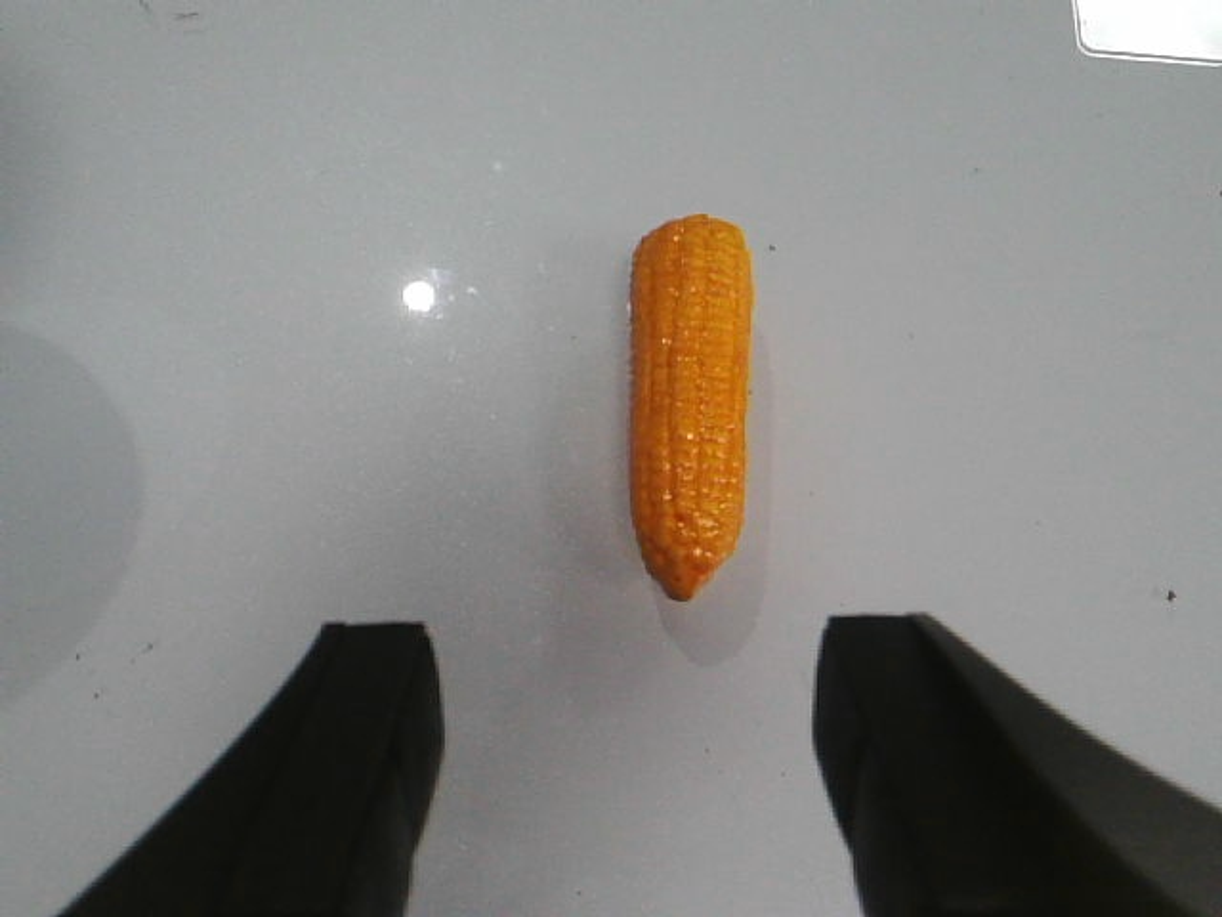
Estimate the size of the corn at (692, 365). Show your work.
Actual span ≈ 13.2 cm
Edge pixels: (689, 600), (694, 215)
Span in the image = √((694 - 689)² + (600 - 215)²) = 385 px
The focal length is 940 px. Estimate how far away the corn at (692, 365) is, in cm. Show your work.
Distance = focal length · actual span / span in the image = 940 · 13.2 / 385 = 32.2 cm
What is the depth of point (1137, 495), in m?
0.334
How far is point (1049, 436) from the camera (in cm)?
34.2
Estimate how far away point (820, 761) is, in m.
0.115
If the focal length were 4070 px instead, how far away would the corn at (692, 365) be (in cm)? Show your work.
Distance = focal length · actual span / span in the image = 4070 · 13.2 / 385 = 139.5 cm
